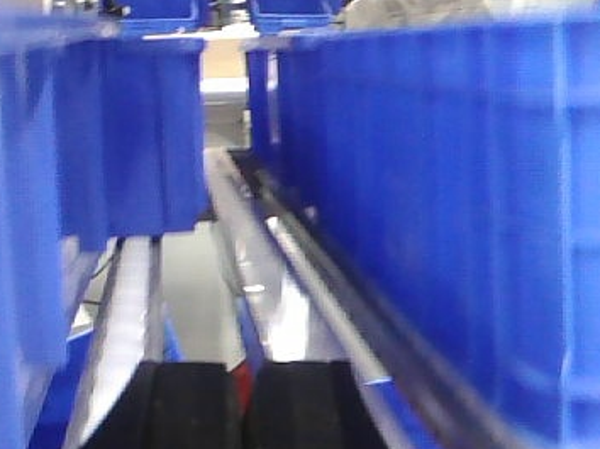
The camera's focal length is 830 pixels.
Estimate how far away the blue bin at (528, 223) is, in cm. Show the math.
Real size ≈ 15.7 cm
Endpoints: (517, 20), (541, 445)
Size in the image = √((541 - 517)² + (445 - 20)²) = 426 px
Depth = focal length · real size / size in the image = 830 · 15.7 / 426 = 30.6 cm
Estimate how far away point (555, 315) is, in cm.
30.0
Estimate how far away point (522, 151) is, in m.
0.306
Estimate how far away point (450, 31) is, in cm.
35.8
